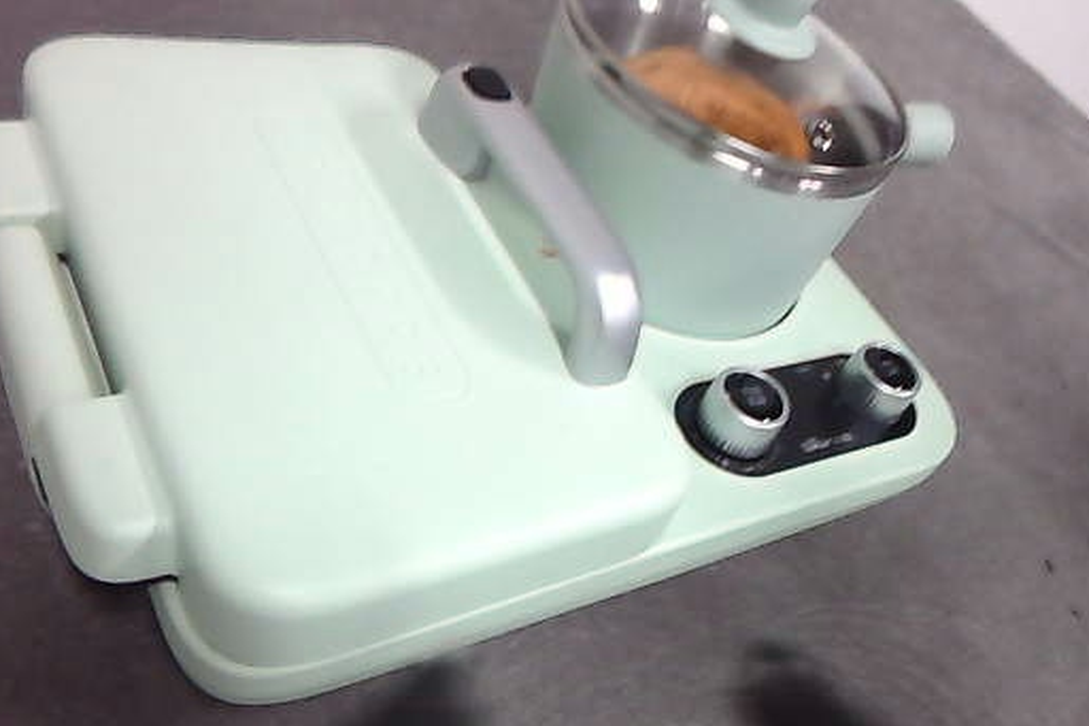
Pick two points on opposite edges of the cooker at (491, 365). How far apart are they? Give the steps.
True size ≈ 21.1 cm
Opposite edges: (444, 73), (533, 621)
Size in pixels = sqrt((533 - 444)^2 + (621 - 73)^2) = 555 px
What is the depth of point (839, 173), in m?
0.368
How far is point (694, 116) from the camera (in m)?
0.355
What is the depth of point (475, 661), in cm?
35.3
